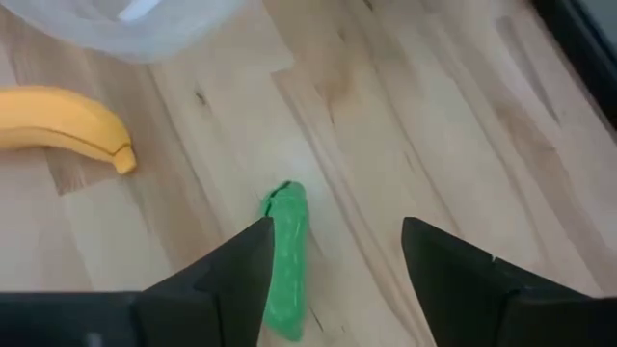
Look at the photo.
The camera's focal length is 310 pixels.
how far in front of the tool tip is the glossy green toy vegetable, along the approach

0.066 m

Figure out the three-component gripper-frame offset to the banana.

left 0.152 m; up 0.027 m; forward 0.074 m

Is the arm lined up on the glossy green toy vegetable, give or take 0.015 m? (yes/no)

no

